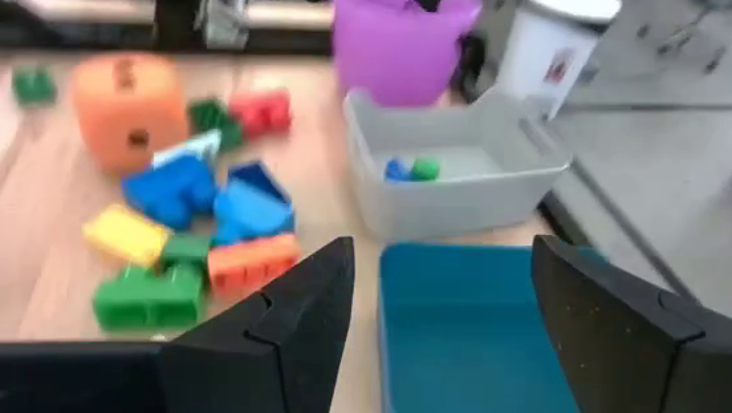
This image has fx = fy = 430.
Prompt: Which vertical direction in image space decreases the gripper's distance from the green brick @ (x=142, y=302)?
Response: Down.

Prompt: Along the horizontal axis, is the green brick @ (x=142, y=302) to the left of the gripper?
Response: Yes.

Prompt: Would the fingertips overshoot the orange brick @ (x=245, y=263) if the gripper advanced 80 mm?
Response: No.

